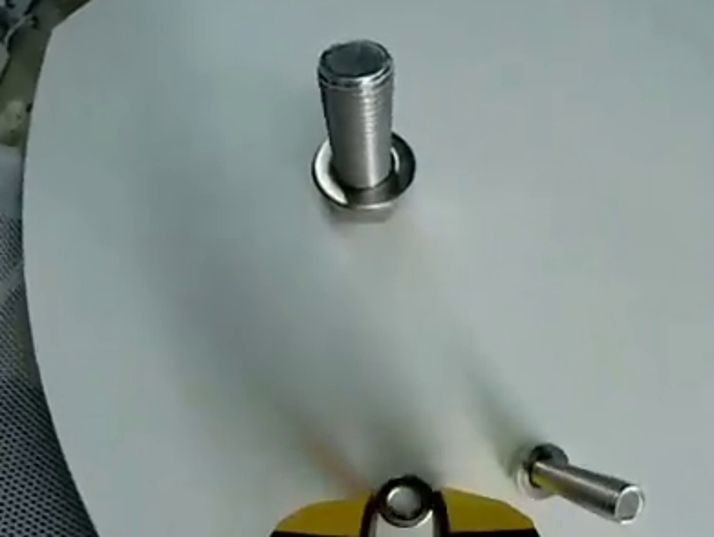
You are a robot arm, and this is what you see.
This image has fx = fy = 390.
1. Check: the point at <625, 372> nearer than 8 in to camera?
yes
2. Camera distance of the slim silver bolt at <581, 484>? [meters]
roughly 0.075 m
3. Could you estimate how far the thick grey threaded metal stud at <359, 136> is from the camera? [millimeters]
roughly 111 mm
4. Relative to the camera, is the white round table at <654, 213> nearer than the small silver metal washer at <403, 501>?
no
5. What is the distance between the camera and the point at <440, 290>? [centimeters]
roughly 14.0 cm
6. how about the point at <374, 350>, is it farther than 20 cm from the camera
no
